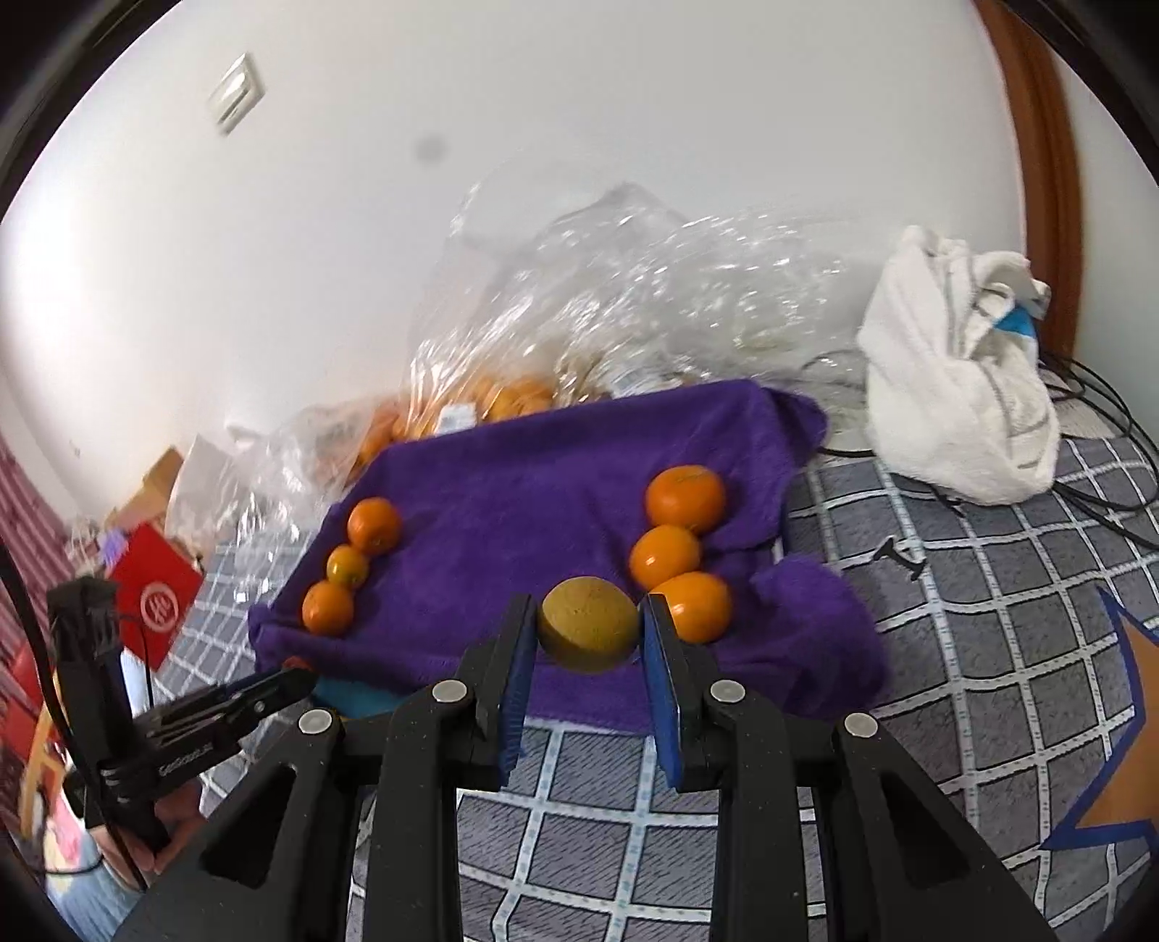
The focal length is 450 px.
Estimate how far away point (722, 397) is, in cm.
28.2
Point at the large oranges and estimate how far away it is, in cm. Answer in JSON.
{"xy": [696, 604], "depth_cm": 17.5}
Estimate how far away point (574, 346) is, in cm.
39.1
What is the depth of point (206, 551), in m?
0.56
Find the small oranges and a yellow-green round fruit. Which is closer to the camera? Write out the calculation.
Small oranges: pixel (347, 568), depth ≈ 28.6 cm
Yellow-green round fruit: pixel (587, 630), depth ≈ 10.5 cm
Compare the depths: 10.5 < 28.6
Closer to the camera: yellow-green round fruit
